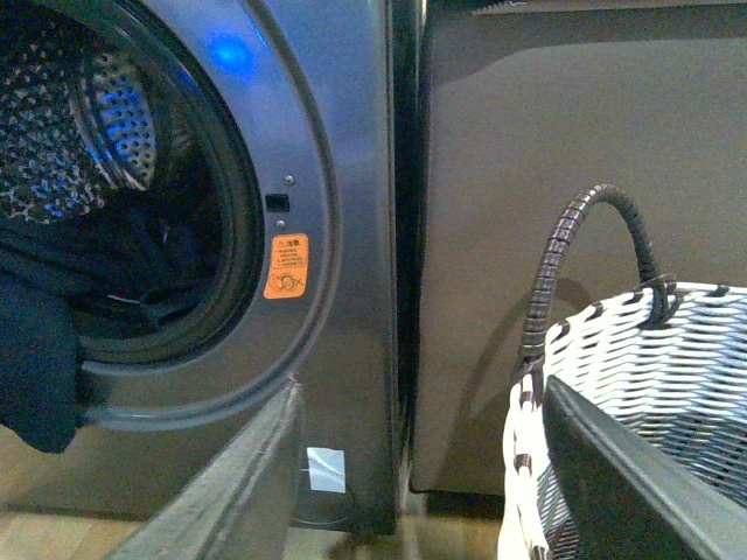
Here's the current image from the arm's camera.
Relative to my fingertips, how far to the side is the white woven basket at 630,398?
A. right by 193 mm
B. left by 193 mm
A.
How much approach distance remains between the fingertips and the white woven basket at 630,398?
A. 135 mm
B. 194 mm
B.
